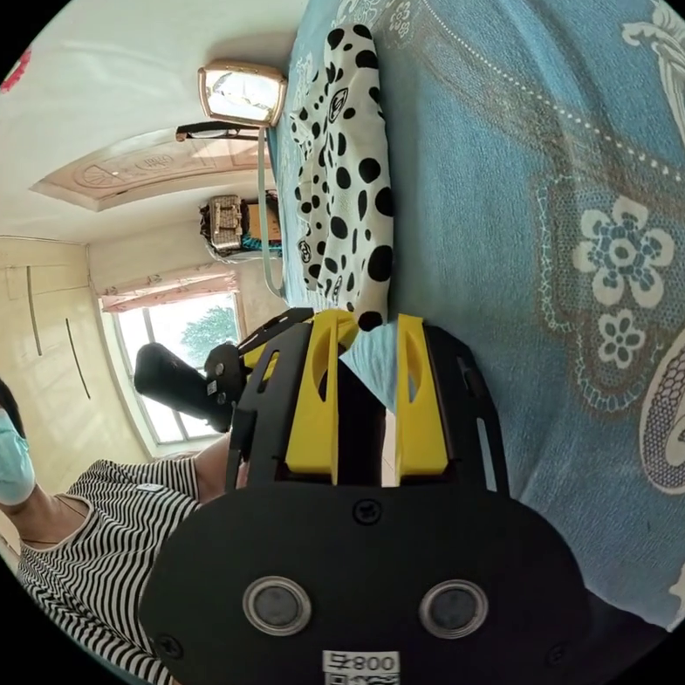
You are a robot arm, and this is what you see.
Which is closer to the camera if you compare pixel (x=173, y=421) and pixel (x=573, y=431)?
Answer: Pixel (x=573, y=431).
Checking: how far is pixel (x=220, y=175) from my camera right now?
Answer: ~2237 mm.
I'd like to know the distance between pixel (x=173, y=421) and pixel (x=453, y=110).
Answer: ~6287 mm.
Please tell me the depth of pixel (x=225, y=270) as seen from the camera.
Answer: ~3774 mm.
